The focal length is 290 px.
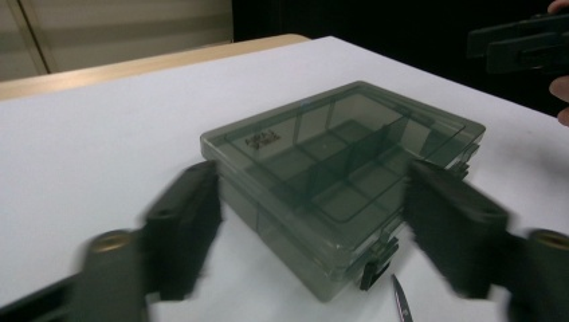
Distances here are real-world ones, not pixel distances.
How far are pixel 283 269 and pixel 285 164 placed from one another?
102 millimetres

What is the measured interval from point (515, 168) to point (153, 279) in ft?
1.197

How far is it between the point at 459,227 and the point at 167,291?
2.81 inches

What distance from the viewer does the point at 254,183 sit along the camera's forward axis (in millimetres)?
177

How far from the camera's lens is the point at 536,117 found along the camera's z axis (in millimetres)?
409

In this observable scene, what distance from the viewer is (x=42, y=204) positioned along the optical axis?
0.201 meters

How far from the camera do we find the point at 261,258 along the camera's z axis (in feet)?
0.622

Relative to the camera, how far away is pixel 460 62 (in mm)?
824

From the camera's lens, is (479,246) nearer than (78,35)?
Yes

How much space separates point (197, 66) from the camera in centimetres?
41.2

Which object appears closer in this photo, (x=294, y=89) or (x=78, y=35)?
(x=294, y=89)

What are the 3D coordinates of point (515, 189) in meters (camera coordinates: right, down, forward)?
(0.222, 0.028, 0.277)

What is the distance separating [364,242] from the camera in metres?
0.144

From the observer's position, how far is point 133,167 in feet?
0.791

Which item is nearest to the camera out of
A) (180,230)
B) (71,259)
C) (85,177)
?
(180,230)

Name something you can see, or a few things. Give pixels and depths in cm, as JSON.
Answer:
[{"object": "box", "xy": [342, 167], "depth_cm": 24.0}]

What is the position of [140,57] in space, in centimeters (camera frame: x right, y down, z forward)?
(-74.3, -53.6, 148.9)

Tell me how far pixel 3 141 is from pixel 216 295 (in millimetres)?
235
